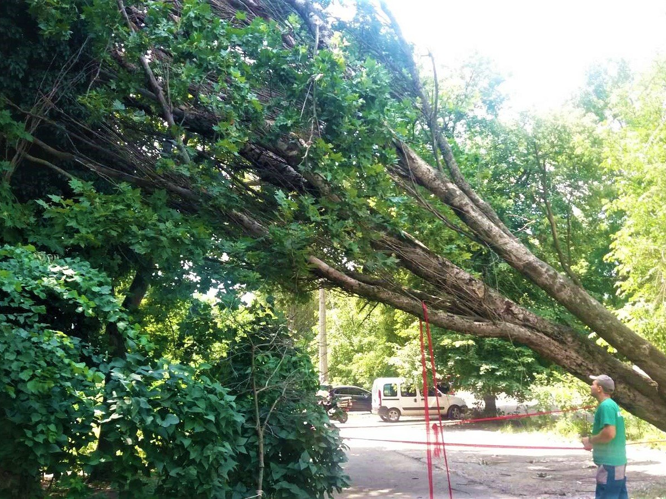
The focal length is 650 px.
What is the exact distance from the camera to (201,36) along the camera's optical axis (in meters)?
7.65

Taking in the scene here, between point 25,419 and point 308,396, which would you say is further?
point 308,396

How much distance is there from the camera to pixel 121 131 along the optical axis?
914 centimetres

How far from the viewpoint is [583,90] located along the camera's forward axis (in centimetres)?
1954

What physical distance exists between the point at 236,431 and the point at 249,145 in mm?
3917

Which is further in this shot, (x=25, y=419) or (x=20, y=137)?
(x=20, y=137)

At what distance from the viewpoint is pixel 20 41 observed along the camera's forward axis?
806cm

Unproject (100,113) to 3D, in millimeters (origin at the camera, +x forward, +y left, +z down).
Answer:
(8138, 2929, -1713)

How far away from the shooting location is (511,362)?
22803 mm

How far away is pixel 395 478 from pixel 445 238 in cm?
487

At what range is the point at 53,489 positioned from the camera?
791 cm

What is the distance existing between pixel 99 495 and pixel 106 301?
247 cm

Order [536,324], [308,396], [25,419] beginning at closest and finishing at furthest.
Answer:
[25,419] < [308,396] < [536,324]

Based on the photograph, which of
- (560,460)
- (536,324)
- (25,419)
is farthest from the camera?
(560,460)

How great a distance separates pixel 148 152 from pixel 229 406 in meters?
4.41

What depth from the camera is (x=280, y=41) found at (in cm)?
836

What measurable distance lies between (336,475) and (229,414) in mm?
1676

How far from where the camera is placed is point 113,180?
865 centimetres

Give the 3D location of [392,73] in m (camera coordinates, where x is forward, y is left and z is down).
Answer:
(10.01, -0.92, -2.72)

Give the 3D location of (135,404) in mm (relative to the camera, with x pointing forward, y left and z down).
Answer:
(5510, 1680, 1324)

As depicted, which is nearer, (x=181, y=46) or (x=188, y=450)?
(x=188, y=450)

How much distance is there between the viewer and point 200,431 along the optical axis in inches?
232

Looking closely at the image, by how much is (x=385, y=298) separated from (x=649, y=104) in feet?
28.2
